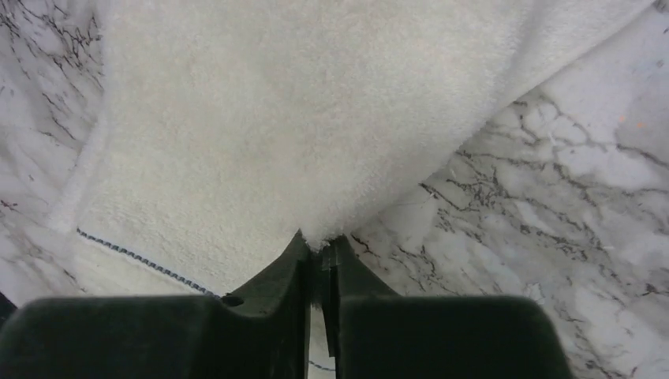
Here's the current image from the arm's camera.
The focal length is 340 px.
Q1. please estimate depth for pixel x=323, y=54
A. 29.2 centimetres B. 13.9 centimetres C. 61.0 centimetres D. 6.7 centimetres
A1. B

Q2. Could you estimate how far pixel x=210, y=97 is from the camera?
A. 6.8 centimetres B. 4.5 centimetres C. 10.3 centimetres D. 15.7 centimetres
A2. D

Q3. Find the distance between pixel x=196, y=174 and the camera.
A. 17.3 centimetres B. 8.8 centimetres C. 4.5 centimetres
A3. A

Q4. Please verify whether the lens is less than 7 centimetres from pixel x=440, y=210.
A. No B. Yes
A4. A

Q5. I need to know which of pixel x=380, y=137 and pixel x=136, y=230 is farther from the camera.
A. pixel x=136, y=230 B. pixel x=380, y=137
A5. A

Q6. Depth of pixel x=464, y=121 from the viewer?
A. 13.7 centimetres B. 21.4 centimetres C. 52.8 centimetres D. 33.6 centimetres
A6. A

Q7. Distance of pixel x=380, y=137 relative to pixel x=464, y=121?
A. 2.3 centimetres B. 5.0 centimetres C. 3.4 centimetres D. 7.4 centimetres
A7. C

